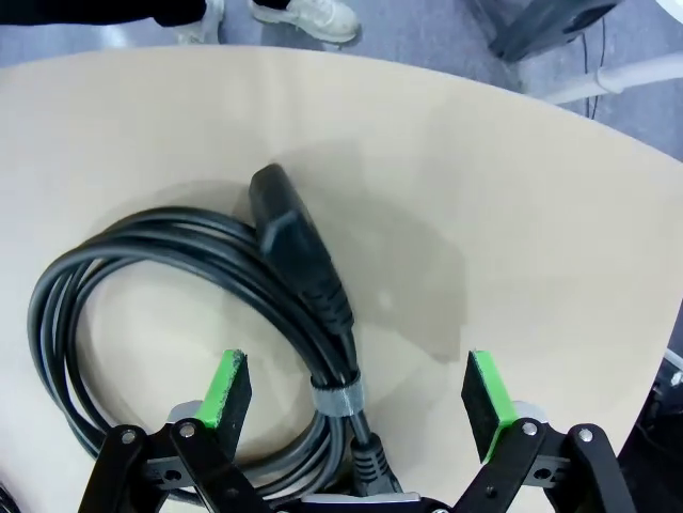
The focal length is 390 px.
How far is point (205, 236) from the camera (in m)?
0.129
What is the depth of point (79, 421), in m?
0.151
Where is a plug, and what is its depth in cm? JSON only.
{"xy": [292, 248], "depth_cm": 10.8}
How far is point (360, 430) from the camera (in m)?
0.146
